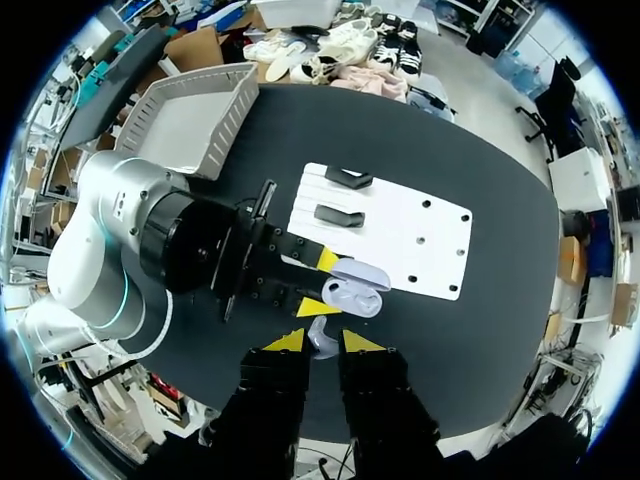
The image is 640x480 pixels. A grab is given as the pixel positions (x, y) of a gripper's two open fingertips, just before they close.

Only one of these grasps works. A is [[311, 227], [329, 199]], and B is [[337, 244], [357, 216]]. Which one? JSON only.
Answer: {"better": "A", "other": "blocked"}

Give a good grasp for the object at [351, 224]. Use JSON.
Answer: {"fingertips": [[307, 218], [368, 219]]}

